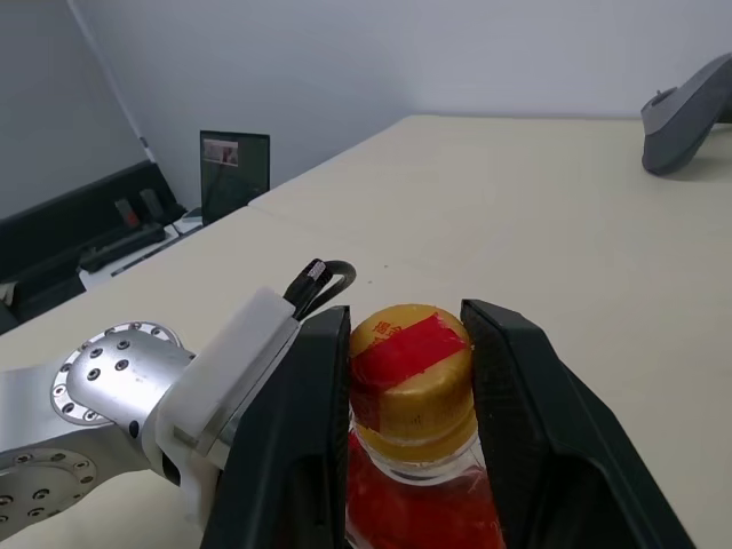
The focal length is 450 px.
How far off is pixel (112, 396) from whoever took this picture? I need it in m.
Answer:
Estimated at 0.184 m.
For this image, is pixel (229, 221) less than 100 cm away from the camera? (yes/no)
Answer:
Yes
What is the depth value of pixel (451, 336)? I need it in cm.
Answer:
9.1 cm or so.
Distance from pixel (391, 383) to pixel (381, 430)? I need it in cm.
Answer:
The distance is about 1.2 cm.
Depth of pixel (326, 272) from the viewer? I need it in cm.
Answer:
I'd say 17.9 cm.
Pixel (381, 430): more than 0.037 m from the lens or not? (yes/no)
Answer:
Yes
